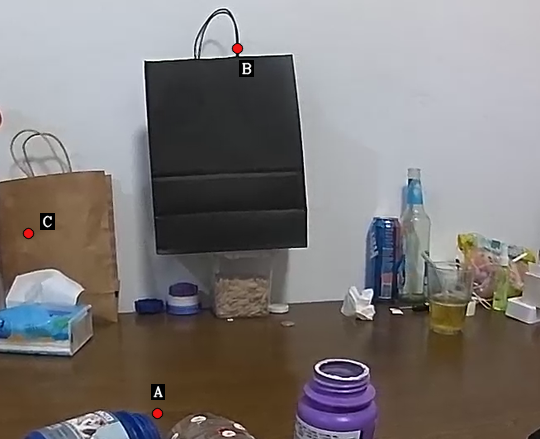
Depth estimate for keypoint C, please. 799 millimeters.
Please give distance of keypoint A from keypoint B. 679 millimeters.
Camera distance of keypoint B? 921 millimeters.
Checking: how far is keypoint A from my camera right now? 484 millimeters.
